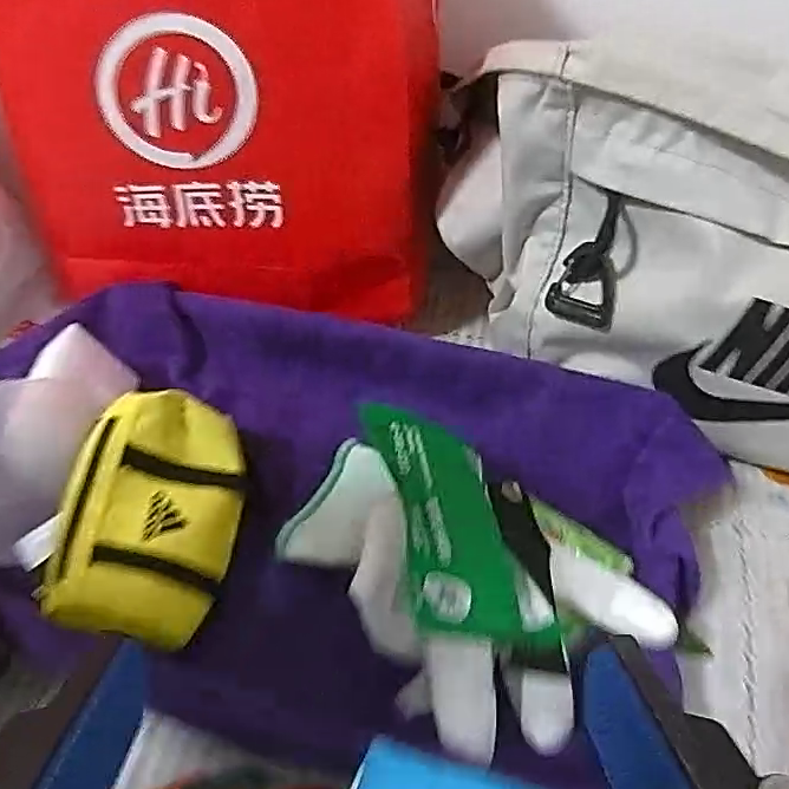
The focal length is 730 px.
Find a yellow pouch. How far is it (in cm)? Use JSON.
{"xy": [157, 484], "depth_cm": 30.1}
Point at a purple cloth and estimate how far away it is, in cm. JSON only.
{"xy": [281, 671], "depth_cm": 27.8}
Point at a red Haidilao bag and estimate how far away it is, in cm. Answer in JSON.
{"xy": [209, 41], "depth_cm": 29.5}
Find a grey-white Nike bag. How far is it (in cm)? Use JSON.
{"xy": [695, 223], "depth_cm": 28.3}
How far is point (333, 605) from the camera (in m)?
0.296
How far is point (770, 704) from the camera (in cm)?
25.8
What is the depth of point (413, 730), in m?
0.257
